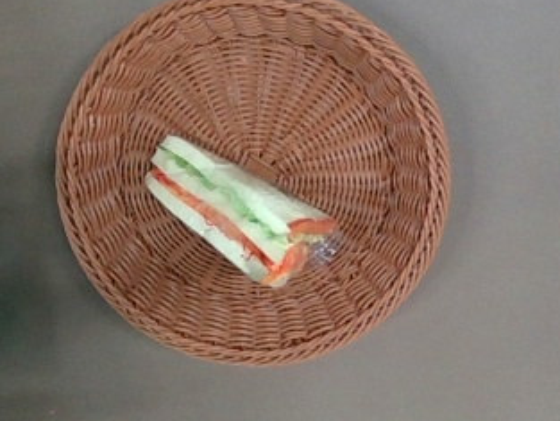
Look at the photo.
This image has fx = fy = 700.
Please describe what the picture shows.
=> The picture shows, from above, a wrapped sandwich with white bread and green and red fillings lying in a round reddish-brown wicker basket on a plain grey surface.
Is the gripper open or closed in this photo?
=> The gripper is not visible in the photo, so its state cannot be determined.
Point (541,223): less than 0.31 metres from camera? True or false?
=> false
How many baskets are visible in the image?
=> There is one basket visible in the image.
Please compare point (135,386) and the basket seen at (356,99) and say which is nearer to the camera. Answer in a sentence.
=> Point (135,386) and the basket seen at (356,99) differ in depth, and the closer of them is the basket seen at (356,99).
Is point (442,405) more than 0.3 metres from where the picture was taken? True or false?
=> true
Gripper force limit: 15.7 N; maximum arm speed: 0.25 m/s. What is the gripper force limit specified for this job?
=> The gripper force limit is 15.7 N.
